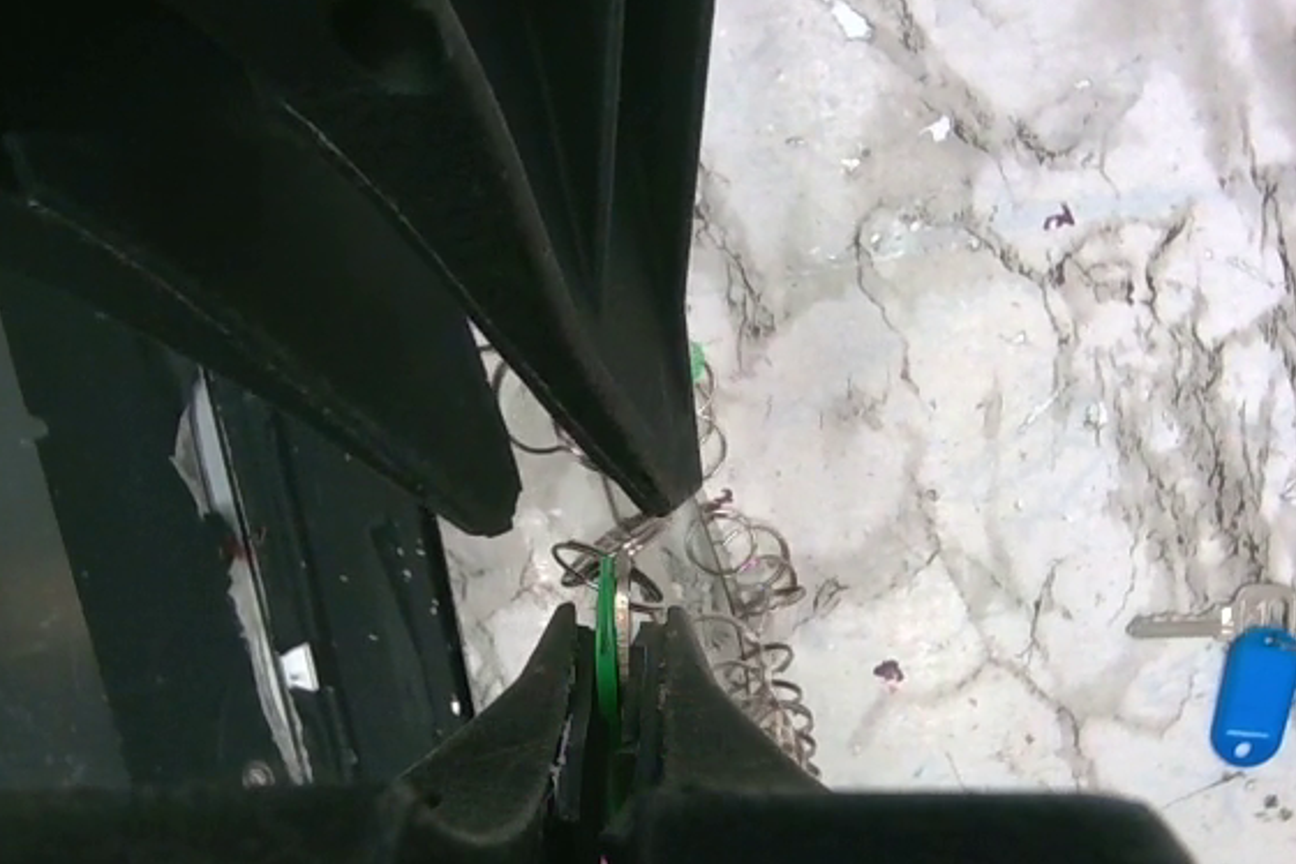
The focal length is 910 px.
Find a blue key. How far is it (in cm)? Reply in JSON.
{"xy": [1264, 659], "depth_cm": 28.9}
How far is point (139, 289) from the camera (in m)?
0.100
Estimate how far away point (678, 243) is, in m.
0.127
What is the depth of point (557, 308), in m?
0.098
